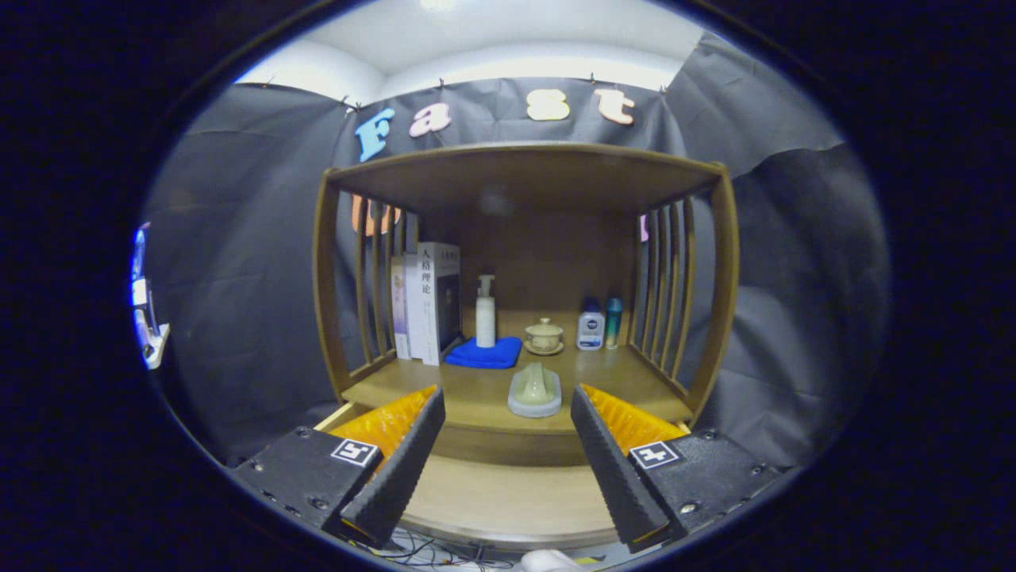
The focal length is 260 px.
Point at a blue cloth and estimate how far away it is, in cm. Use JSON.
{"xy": [488, 358], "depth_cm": 47.6}
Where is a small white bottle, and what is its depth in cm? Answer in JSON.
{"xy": [590, 318], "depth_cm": 55.9}
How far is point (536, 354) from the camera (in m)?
0.551
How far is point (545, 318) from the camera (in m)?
0.609
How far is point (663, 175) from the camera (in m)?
0.272
